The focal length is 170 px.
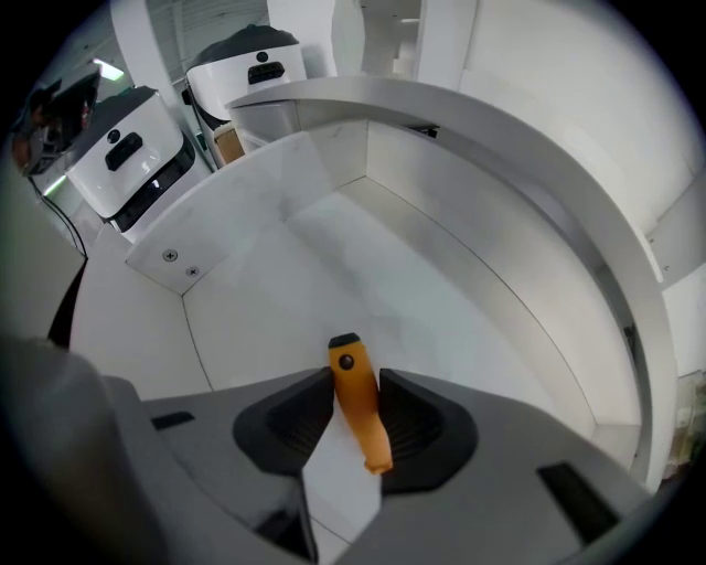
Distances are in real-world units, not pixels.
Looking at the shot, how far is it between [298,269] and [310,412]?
121 mm

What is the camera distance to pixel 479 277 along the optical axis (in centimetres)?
15.4

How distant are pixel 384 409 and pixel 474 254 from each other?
17.8cm

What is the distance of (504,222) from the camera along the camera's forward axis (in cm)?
11.7

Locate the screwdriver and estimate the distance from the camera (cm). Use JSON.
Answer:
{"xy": [356, 403], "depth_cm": 9.2}

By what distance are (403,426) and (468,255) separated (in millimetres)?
174

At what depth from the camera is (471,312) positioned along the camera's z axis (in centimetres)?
14.2

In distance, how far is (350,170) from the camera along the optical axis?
7.43 inches

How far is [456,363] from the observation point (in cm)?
12.5

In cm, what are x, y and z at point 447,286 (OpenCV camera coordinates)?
(9.1, 0.2, 15.2)

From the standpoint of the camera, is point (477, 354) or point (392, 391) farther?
point (477, 354)

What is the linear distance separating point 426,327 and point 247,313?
165 millimetres

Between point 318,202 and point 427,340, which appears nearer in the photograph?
point 427,340

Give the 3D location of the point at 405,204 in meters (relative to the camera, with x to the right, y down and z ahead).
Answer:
(0.062, -0.099, 0.191)

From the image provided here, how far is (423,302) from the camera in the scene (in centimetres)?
14.6

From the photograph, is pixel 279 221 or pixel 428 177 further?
pixel 279 221

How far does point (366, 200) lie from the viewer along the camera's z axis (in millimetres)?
193

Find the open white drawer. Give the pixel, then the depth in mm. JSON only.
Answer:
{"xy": [442, 287], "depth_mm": 152}

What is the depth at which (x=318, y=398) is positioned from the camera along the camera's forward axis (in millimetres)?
81
